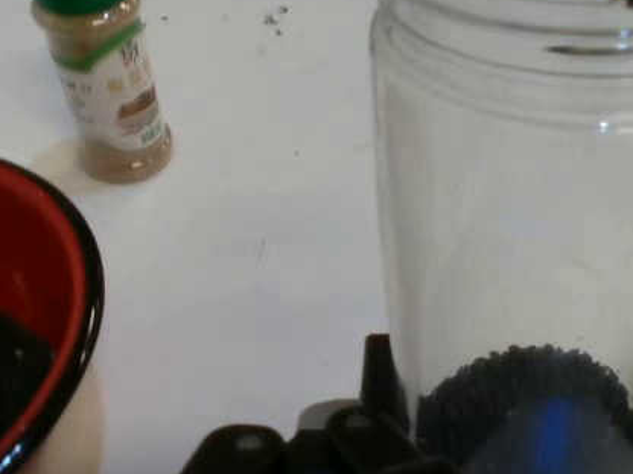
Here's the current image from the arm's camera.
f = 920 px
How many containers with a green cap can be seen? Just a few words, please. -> Just one
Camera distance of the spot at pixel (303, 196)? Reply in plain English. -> It's roughly 362 millimetres from the lens.
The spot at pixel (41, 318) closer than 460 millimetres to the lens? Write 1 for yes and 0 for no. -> 1
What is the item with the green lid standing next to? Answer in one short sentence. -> It is standing on the white surface near a red bowl with a black rim.
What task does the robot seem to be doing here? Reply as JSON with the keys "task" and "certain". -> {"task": "reaching toward or handling a clear container, perhaps to grasp it", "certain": false}
